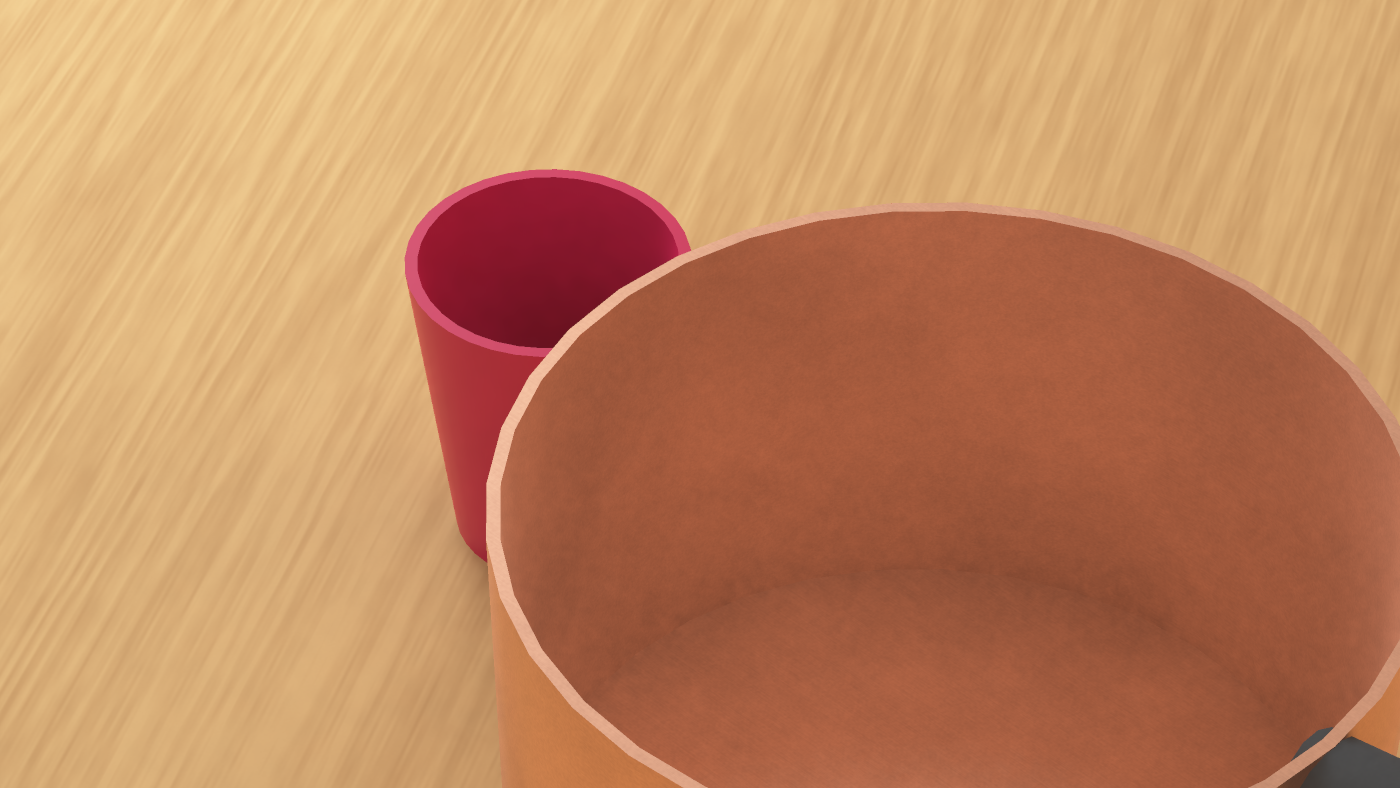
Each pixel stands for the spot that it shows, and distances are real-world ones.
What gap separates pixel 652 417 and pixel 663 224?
0.062 m

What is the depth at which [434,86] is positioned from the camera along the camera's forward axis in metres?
1.257

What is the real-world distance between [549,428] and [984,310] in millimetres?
114

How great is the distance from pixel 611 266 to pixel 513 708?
0.176 metres

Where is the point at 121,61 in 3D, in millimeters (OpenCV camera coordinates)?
(-159, -91, 1264)

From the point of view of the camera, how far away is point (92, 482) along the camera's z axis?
44.87 inches

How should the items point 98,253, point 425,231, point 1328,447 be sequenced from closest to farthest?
point 1328,447
point 425,231
point 98,253

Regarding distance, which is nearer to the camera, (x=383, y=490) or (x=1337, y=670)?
(x=1337, y=670)

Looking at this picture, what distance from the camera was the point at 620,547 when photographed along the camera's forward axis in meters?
1.064

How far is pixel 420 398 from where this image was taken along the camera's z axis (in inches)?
45.82

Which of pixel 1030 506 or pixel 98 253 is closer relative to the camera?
pixel 1030 506

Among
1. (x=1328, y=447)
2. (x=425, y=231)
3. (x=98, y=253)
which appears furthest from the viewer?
(x=98, y=253)

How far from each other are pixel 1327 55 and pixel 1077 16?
0.070 meters

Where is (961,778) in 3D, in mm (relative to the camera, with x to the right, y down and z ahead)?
(61, 89, 1064)

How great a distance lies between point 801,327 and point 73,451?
0.667ft

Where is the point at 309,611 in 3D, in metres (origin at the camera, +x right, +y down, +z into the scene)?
(-0.094, 0.052, 1.107)

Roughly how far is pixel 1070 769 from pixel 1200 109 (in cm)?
25.5

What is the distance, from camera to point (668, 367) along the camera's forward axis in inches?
41.06

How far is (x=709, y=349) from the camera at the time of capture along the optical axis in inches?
41.28

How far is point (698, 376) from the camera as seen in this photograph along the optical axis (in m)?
1.052

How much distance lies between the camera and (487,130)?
1.243 metres

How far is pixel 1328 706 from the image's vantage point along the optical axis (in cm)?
105.2
